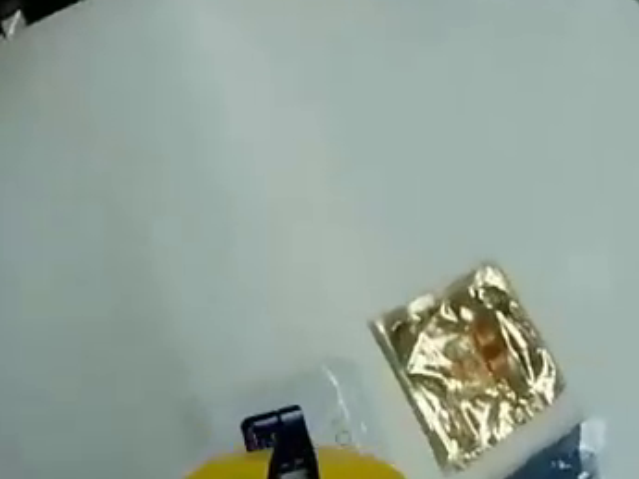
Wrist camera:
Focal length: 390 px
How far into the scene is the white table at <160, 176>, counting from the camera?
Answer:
6.5 in
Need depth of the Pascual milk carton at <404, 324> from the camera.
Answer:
I don't see the Pascual milk carton anywhere in the frame.
